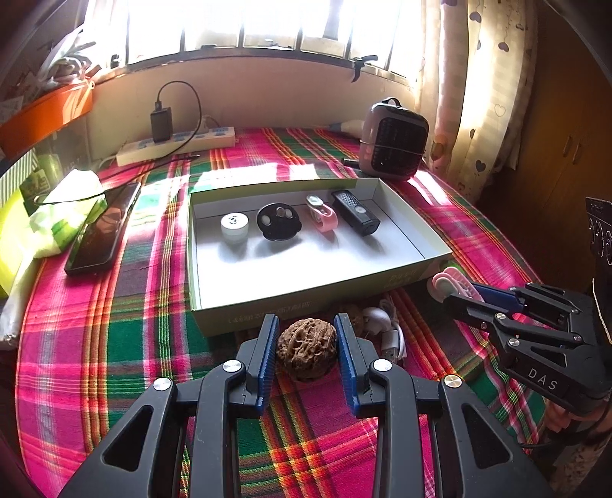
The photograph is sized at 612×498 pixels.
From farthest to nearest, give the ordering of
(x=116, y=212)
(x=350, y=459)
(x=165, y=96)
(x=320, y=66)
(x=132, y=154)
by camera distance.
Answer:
(x=320, y=66) → (x=165, y=96) → (x=132, y=154) → (x=116, y=212) → (x=350, y=459)

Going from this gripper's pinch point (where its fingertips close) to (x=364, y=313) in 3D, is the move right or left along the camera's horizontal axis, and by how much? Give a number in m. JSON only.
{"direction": "right", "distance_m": 0.043}

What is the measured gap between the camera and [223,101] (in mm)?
442

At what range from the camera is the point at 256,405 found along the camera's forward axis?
65 mm

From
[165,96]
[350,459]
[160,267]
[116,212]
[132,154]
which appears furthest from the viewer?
[165,96]

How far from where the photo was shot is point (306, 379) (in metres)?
0.101

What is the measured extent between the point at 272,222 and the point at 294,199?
6.0cm

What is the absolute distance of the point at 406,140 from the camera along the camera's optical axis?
331 mm

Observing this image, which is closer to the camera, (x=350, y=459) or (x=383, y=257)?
(x=350, y=459)

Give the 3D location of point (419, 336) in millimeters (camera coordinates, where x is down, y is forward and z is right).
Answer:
(66, 181, 98)

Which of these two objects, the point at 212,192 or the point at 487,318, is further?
the point at 212,192

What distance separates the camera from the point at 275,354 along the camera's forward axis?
0.101 m

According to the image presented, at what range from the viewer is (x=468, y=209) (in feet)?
1.262

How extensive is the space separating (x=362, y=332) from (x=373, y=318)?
0.046 ft

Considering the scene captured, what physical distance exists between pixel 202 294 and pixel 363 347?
140 mm

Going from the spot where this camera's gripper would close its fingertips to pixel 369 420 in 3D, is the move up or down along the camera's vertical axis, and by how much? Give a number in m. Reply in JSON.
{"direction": "down", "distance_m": 0.074}

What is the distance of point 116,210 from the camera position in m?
0.231

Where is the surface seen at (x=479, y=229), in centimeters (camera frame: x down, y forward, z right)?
(-5.6, 33.5, 30.7)

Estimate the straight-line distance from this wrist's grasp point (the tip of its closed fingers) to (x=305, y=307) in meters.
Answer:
0.039

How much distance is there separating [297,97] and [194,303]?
0.569 metres

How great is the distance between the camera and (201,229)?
0.232 m

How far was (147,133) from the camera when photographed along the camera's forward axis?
0.407 metres

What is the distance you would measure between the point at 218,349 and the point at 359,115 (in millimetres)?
674

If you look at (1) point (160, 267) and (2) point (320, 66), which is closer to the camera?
(1) point (160, 267)

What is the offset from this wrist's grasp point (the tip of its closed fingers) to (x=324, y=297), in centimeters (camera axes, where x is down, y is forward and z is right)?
(-0.8, 4.0, 1.4)

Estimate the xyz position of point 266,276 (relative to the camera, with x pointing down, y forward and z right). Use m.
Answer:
(0.014, 0.203, -0.035)

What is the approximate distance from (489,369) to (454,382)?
0.170 meters
